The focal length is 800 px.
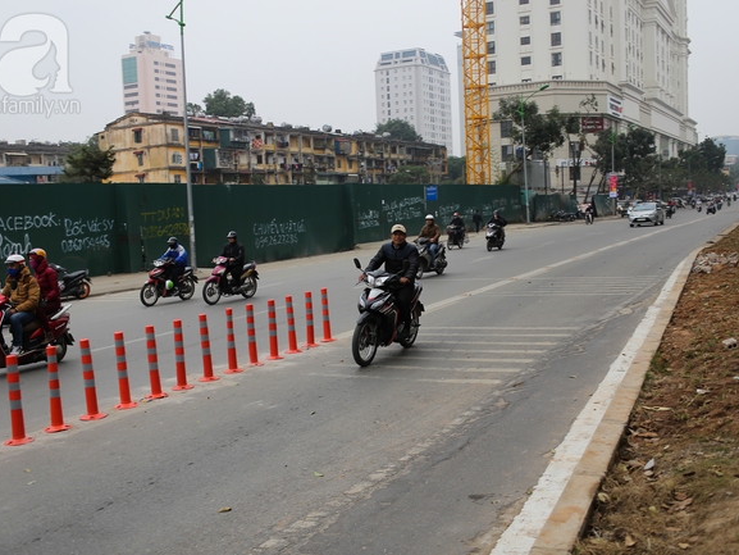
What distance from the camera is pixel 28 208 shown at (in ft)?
72.0

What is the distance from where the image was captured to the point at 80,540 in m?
4.63

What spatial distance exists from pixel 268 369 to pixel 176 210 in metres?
18.2

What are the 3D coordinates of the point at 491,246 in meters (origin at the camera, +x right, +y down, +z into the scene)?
(4.53, -1.14, 29.61)

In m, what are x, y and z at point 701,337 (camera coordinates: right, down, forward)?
(3.93, 0.71, 9.38)

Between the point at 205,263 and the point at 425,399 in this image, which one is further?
the point at 205,263

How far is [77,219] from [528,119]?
169 feet

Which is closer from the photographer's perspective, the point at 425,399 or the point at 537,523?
the point at 537,523

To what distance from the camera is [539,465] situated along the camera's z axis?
220 inches

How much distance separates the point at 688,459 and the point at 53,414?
17.3 ft

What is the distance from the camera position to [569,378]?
8.35 m

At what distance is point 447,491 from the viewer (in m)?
5.16

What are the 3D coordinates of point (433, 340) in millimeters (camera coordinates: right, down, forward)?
(898, 879, 11155)

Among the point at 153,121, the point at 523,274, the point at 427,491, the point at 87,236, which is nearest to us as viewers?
the point at 427,491

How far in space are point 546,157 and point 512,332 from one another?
62.4m

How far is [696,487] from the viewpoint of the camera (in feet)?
15.4

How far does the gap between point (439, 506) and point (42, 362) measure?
7765mm

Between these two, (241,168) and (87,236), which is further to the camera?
(241,168)

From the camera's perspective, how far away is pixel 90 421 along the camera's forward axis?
7378mm

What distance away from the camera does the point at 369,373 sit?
9.08m

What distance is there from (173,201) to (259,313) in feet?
42.4

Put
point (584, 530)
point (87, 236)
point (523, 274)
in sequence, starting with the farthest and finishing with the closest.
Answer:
1. point (87, 236)
2. point (523, 274)
3. point (584, 530)

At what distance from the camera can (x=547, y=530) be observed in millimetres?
4269
